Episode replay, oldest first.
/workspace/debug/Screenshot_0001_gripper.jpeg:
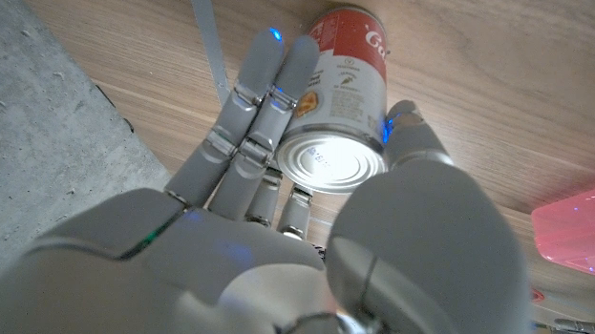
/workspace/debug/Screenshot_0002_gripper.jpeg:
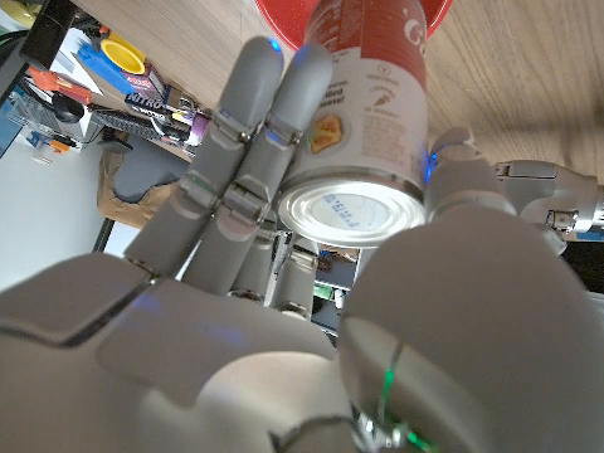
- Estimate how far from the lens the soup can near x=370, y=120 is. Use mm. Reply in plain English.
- The distance from the camera to the soup can near x=370, y=120 is 101 mm.
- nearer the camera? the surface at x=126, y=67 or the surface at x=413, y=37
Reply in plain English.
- Between the surface at x=126, y=67 and the surface at x=413, y=37, the one closer to the camera is the surface at x=413, y=37.
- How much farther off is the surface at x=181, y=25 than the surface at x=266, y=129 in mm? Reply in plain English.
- The depth of the surface at x=181, y=25 minus the depth of the surface at x=266, y=129 comes out to 273 mm.
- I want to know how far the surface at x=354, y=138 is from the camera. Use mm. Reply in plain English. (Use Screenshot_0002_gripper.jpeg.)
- The surface at x=354, y=138 sits 100 mm from the camera.
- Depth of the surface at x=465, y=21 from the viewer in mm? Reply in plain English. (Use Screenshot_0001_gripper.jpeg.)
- The surface at x=465, y=21 is at a depth of 141 mm.
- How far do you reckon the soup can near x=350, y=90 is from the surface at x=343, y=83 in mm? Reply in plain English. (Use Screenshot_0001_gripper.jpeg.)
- The segment joining the soup can near x=350, y=90 and the surface at x=343, y=83 has a length of 5 mm.
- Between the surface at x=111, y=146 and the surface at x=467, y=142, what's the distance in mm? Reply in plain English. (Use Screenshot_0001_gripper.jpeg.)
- distance from the surface at x=111, y=146 to the surface at x=467, y=142 is roughly 534 mm
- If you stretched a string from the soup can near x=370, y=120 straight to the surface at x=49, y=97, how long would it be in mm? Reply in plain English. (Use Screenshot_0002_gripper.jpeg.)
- Measured in 3D, the distance from the soup can near x=370, y=120 to the surface at x=49, y=97 is 1404 mm.
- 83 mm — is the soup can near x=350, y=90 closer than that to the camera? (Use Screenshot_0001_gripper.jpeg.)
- nope
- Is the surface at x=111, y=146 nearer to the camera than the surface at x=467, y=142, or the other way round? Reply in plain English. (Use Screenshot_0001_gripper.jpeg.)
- Of the surface at x=467, y=142 and the surface at x=111, y=146, nearest the camera position is the surface at x=467, y=142.
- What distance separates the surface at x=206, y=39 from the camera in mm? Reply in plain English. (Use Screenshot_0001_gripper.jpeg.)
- Along the camera's viewing axis, the surface at x=206, y=39 is 203 mm out.
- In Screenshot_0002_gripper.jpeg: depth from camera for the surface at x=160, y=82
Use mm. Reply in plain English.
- From where the picture was taken, the surface at x=160, y=82 is about 685 mm away.
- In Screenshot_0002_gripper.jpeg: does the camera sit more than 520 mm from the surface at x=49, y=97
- yep
